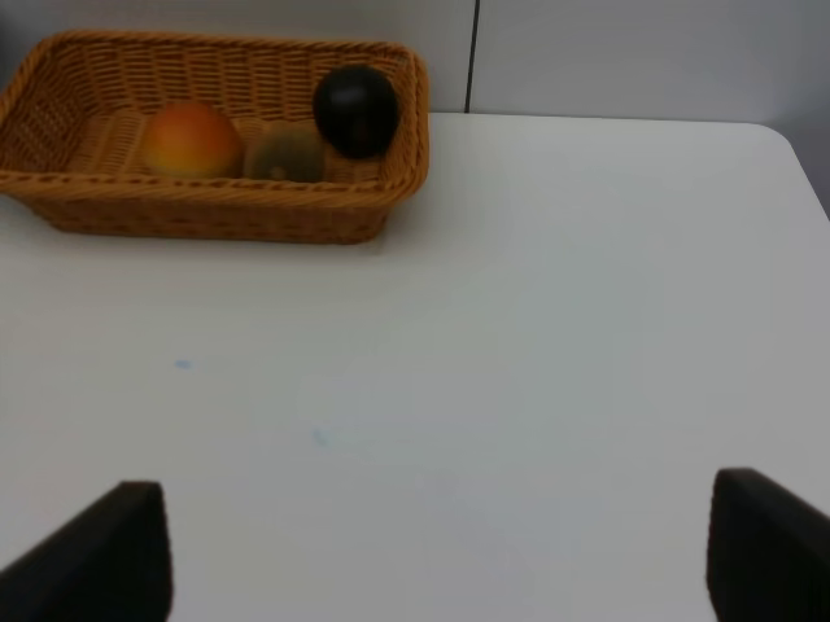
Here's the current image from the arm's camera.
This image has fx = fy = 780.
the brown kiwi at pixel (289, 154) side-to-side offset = 8 cm left
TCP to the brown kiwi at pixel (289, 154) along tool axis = 38 cm
